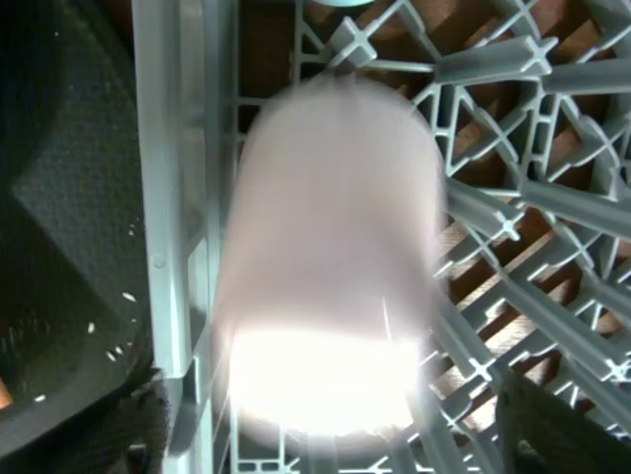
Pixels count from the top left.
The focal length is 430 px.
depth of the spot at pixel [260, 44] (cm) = 20
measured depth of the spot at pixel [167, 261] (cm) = 13
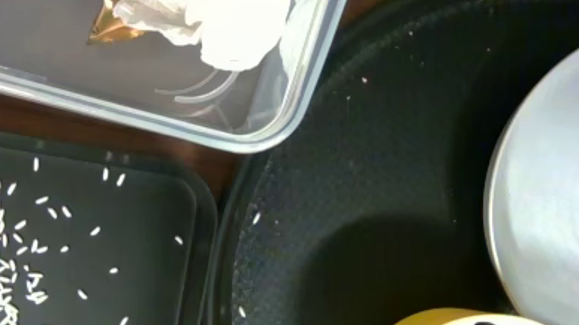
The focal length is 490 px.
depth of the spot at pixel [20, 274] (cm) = 23
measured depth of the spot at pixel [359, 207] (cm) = 27
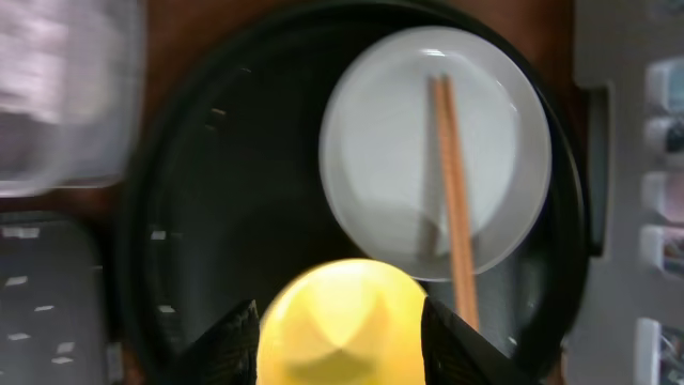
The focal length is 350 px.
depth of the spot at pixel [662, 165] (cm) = 25
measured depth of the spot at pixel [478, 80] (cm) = 28
